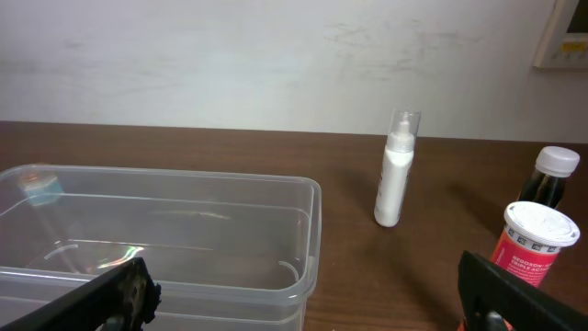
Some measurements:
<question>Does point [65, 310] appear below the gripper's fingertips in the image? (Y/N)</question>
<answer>Y.</answer>
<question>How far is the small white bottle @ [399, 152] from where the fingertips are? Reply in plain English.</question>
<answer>Measured from the fingertips, the small white bottle @ [399, 152] is 10.1in away.</answer>
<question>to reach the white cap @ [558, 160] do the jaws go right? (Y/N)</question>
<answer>Y</answer>
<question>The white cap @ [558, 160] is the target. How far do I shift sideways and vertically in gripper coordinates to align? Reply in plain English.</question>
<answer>The sideways and vertical offset from the gripper's axis to the white cap @ [558, 160] is 10.1in right and 1.7in down.</answer>
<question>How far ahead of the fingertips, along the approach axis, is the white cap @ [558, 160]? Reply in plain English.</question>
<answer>The remaining forward travel before the fingers are even with the white cap @ [558, 160] is 7.5in.</answer>
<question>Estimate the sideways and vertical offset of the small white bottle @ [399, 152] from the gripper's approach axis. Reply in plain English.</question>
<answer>To center the small white bottle @ [399, 152] on the tool axis, the gripper moves 4.5in right and 1.9in down.</answer>
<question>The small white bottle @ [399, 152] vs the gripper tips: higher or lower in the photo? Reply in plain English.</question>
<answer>The small white bottle @ [399, 152] is higher in the photo.</answer>
